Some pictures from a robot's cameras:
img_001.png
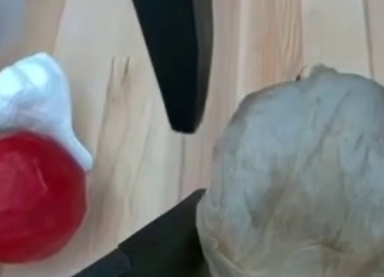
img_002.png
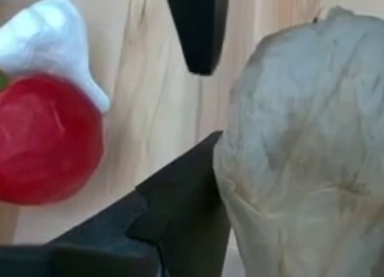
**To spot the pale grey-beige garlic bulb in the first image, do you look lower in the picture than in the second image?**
yes

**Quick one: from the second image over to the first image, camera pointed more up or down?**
up

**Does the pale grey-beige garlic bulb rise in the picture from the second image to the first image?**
no

